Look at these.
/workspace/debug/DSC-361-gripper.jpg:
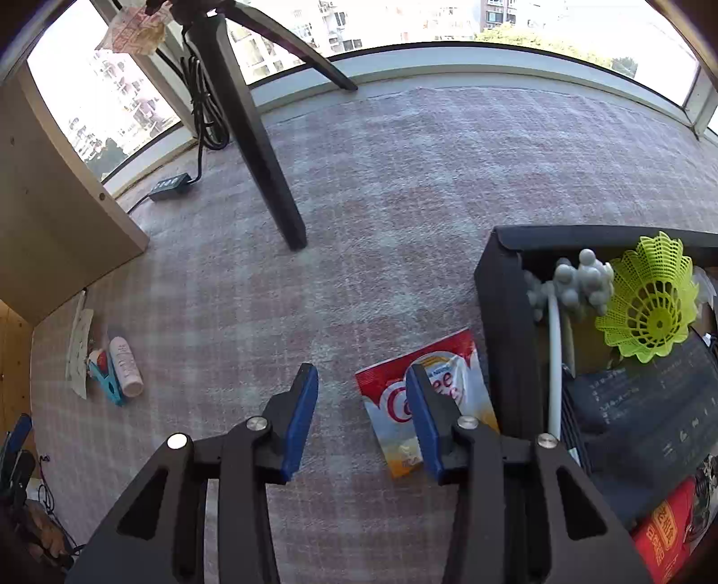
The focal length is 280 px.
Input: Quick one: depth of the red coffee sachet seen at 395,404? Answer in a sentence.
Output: The distance from the camera to the red coffee sachet seen at 395,404 comes out to 12.3 cm.
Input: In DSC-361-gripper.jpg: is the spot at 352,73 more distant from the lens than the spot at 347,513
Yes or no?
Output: Yes
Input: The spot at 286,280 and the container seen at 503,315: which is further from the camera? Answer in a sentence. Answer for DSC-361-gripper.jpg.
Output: Comparing the container seen at 503,315 and the spot at 286,280, the more distant object is the spot at 286,280.
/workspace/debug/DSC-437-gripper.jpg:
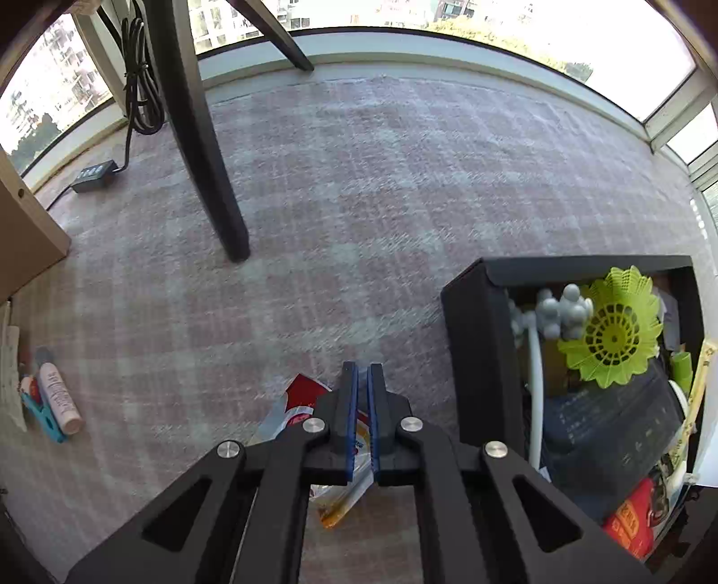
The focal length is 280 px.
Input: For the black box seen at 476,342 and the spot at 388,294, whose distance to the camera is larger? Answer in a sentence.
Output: Of the pair the black box seen at 476,342 and the spot at 388,294, the one farther out is the spot at 388,294.
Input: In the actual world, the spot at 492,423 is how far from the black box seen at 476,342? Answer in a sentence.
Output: The distance separating the spot at 492,423 and the black box seen at 476,342 is roughly 3.3 cm.
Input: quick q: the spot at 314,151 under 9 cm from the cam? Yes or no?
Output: No
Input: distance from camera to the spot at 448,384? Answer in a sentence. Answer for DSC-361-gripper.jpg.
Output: In camera coordinates, the spot at 448,384 has a depth of 12.0 cm.
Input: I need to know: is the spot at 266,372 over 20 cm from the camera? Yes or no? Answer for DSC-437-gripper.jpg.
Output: No
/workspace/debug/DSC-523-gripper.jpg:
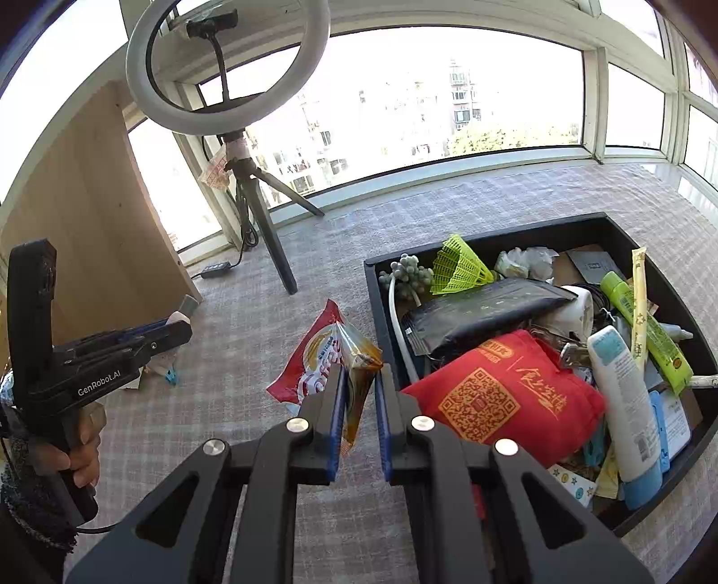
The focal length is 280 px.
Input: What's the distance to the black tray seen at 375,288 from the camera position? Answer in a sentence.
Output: In camera coordinates, the black tray seen at 375,288 has a depth of 25.3 cm.
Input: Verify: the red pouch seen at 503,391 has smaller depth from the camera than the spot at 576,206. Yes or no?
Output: Yes
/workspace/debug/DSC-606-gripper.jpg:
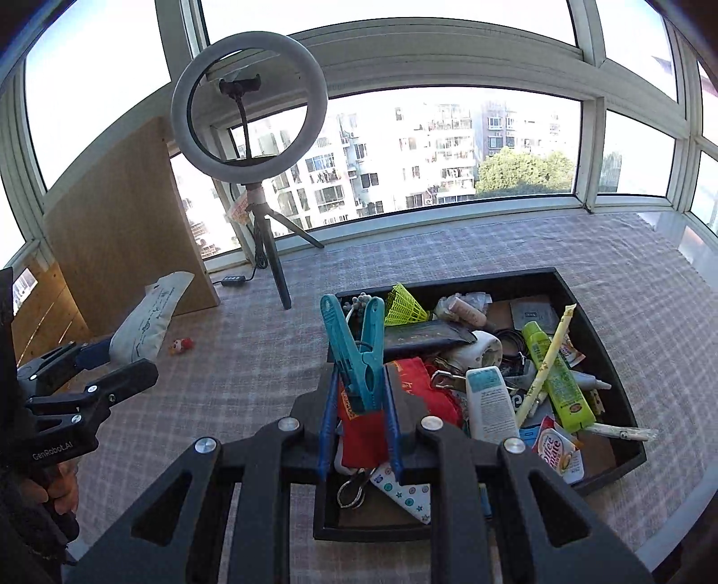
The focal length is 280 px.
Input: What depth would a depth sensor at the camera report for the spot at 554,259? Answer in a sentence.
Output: From where the picture was taken, the spot at 554,259 is about 42.9 cm away.
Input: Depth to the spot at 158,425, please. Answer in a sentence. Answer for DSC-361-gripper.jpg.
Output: The spot at 158,425 lies at roughly 14.3 cm from the camera.
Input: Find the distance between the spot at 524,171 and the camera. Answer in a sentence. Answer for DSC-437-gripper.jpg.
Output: The image puts the spot at 524,171 at a depth of 15.3 cm.
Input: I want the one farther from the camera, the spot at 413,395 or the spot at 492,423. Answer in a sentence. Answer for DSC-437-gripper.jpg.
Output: Out of the spot at 413,395 and the spot at 492,423, the one further from the camera is the spot at 413,395.
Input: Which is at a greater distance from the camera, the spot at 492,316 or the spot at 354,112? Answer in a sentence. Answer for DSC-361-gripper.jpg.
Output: Ranking the spot at 492,316 and the spot at 354,112 by depth, the farther comes out as the spot at 354,112.
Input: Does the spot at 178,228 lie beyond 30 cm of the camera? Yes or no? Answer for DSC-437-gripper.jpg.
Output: No
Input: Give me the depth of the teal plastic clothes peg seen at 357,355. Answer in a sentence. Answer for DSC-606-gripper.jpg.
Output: The teal plastic clothes peg seen at 357,355 has a depth from the camera of 11.8 cm.
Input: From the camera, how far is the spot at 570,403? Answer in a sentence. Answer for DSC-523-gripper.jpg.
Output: The spot at 570,403 has a depth from the camera of 11.3 cm.
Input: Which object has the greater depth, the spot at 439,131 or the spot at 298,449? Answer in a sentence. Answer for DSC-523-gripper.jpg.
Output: Between the spot at 439,131 and the spot at 298,449, the one lying at greater depth is the spot at 439,131.
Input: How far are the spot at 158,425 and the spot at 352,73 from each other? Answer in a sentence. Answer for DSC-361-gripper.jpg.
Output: The vector from the spot at 158,425 to the spot at 352,73 has a length of 33.9 cm.
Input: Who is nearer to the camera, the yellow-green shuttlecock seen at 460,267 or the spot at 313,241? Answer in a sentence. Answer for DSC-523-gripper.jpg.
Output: Of the yellow-green shuttlecock seen at 460,267 and the spot at 313,241, the one in front from the camera's view is the yellow-green shuttlecock seen at 460,267.
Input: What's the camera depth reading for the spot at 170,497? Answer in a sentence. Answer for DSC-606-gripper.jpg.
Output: The range from the camera to the spot at 170,497 is 4.6 cm.
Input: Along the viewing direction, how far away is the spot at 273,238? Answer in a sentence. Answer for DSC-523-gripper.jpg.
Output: The distance from the camera to the spot at 273,238 comes out to 32.6 cm.
